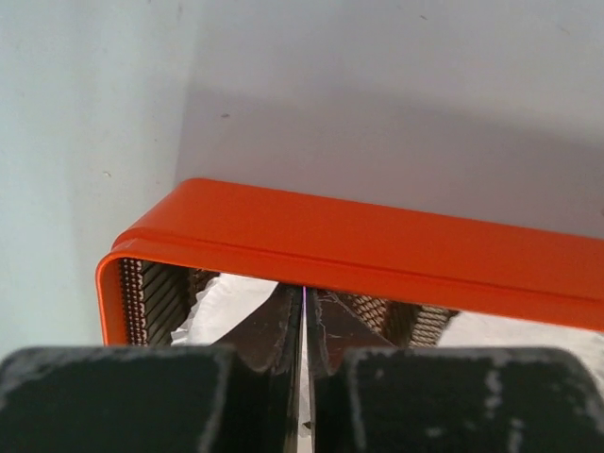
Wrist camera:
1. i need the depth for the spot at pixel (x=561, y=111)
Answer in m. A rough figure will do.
0.14 metres.
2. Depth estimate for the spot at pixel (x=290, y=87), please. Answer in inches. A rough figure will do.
6 inches.
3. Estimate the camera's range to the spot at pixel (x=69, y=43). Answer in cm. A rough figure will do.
16 centimetres.
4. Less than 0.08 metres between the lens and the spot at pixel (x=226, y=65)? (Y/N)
N.
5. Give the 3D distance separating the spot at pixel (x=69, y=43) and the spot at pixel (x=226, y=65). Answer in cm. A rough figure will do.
6 centimetres.
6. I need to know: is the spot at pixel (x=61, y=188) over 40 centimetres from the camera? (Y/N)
N.
